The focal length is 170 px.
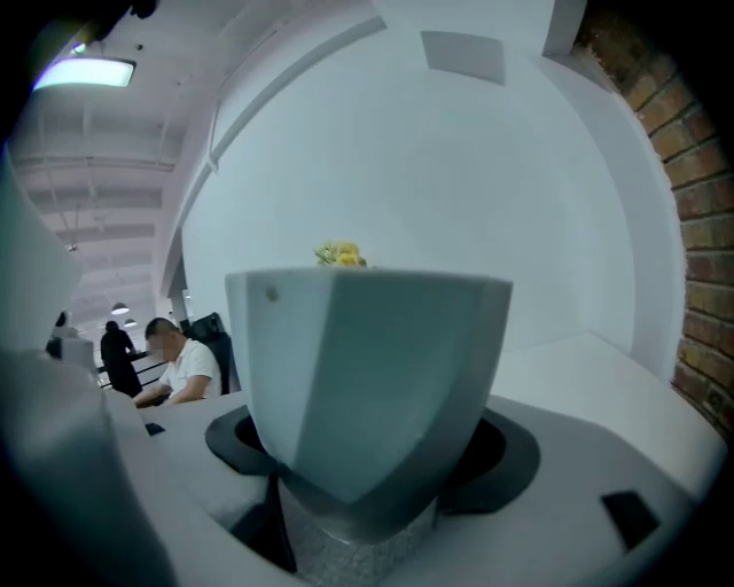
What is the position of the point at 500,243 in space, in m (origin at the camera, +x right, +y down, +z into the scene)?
(0.301, -0.120, 0.325)

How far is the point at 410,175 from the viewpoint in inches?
14.87

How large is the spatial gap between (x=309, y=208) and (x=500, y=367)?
69.2 cm

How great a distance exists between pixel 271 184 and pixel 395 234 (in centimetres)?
55.7

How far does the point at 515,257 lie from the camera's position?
0.314 meters

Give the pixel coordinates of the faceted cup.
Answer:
(368, 366)

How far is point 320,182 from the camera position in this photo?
479 millimetres

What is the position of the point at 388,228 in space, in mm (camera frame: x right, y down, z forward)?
(55, -174, 424)

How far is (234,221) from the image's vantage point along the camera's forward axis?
2.302ft

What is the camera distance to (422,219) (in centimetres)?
38.8

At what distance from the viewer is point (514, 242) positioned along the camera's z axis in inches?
12.21

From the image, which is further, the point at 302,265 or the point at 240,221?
the point at 240,221

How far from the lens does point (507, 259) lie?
32.4 cm

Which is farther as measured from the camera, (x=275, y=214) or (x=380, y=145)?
(x=275, y=214)

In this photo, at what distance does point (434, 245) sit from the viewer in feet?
1.274

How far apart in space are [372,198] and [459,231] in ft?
0.779

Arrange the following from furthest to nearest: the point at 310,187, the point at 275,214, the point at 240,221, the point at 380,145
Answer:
the point at 240,221, the point at 275,214, the point at 310,187, the point at 380,145

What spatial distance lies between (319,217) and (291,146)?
1.154 feet
